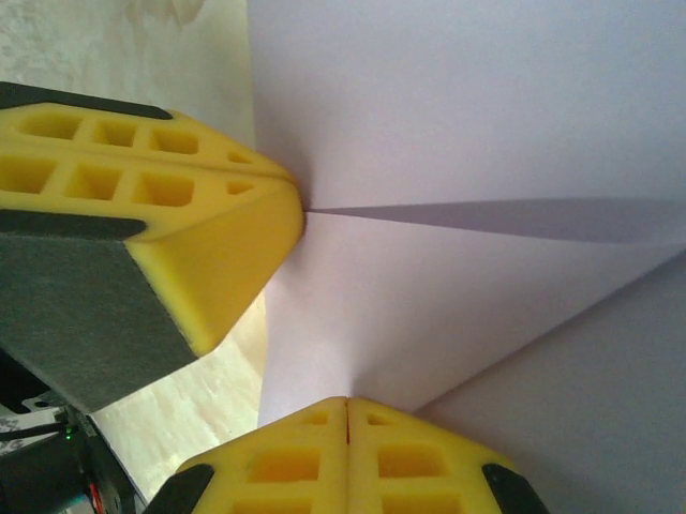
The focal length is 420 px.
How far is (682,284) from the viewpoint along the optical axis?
53 mm

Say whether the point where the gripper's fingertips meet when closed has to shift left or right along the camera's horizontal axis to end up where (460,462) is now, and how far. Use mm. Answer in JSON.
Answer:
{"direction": "right", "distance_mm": 17}

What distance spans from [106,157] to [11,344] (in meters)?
0.039

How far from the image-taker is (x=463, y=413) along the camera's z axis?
3.17 inches

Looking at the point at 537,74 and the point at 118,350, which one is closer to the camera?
the point at 537,74

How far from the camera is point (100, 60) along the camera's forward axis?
18.6 cm

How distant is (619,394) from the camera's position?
0.060m

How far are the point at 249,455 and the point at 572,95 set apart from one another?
0.072 m

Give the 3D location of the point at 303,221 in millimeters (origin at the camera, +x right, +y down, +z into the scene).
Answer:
(-10, -10, 104)

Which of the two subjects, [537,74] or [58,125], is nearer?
[537,74]

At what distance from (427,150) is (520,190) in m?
0.019

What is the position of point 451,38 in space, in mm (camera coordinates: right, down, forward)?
(18, -36, 68)

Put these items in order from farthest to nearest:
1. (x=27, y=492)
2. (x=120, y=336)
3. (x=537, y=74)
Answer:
(x=27, y=492)
(x=120, y=336)
(x=537, y=74)

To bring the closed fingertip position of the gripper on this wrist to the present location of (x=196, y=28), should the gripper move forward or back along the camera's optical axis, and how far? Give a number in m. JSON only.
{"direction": "forward", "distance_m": 0.030}

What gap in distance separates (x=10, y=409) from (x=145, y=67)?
0.120m

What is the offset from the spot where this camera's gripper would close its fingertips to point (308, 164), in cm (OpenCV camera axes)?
(-0.9, -5.8, 0.6)

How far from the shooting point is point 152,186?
84 mm

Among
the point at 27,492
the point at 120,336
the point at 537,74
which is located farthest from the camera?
the point at 27,492

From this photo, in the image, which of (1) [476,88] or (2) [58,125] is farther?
(2) [58,125]

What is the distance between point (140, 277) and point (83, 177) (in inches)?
0.95

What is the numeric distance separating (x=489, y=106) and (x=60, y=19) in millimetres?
247

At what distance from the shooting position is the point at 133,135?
95mm

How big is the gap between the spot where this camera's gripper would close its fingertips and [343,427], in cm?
1.8

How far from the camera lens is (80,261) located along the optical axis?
0.222 ft

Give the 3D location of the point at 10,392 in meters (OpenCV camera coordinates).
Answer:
(-0.077, 0.030, 0.097)

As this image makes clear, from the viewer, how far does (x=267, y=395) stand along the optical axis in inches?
5.28

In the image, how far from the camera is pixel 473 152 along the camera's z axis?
0.227ft
